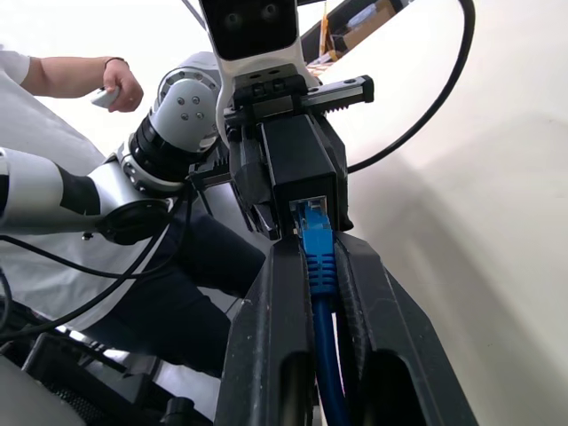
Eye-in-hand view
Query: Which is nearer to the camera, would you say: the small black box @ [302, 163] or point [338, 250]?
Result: point [338, 250]
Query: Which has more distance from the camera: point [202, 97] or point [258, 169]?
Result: point [202, 97]
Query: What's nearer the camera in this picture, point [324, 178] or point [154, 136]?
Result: point [324, 178]
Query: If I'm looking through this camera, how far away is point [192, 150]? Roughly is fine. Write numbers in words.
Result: two hundred sixty-four millimetres
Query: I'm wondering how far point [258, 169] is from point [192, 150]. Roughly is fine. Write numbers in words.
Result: one hundred fifty-one millimetres
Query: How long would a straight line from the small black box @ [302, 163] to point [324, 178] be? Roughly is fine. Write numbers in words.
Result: ten millimetres
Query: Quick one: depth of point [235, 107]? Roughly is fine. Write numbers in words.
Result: one hundred sixty millimetres
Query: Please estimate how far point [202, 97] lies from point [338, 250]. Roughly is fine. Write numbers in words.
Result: one hundred ninety-two millimetres
